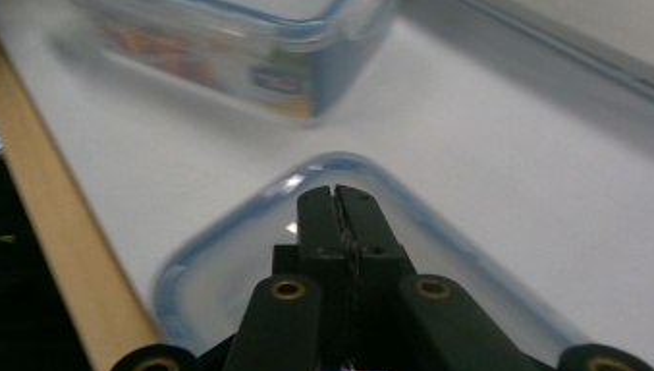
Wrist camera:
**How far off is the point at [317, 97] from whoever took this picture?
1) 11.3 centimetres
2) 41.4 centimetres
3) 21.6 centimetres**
3) 21.6 centimetres

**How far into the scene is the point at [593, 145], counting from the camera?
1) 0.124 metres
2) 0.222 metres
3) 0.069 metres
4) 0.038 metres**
2) 0.222 metres

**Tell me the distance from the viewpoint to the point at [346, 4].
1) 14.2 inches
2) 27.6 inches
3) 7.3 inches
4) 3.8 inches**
3) 7.3 inches

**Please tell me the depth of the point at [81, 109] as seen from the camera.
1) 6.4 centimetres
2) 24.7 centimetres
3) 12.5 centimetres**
2) 24.7 centimetres

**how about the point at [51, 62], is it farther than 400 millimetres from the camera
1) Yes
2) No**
2) No

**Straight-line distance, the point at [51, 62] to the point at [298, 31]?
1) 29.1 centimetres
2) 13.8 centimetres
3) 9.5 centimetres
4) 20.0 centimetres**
4) 20.0 centimetres

